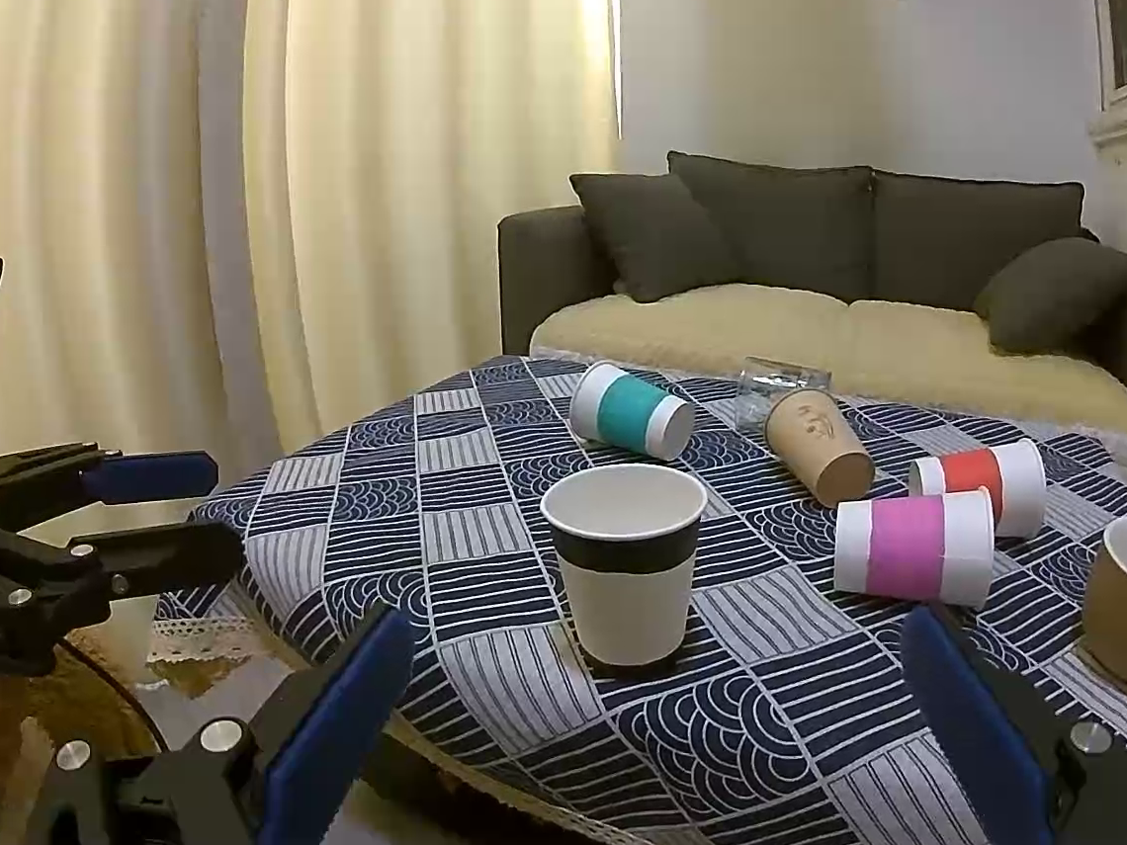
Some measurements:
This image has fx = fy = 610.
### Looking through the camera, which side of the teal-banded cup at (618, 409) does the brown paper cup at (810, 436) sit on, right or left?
right

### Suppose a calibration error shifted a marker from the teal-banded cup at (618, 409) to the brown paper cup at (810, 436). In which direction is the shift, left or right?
right

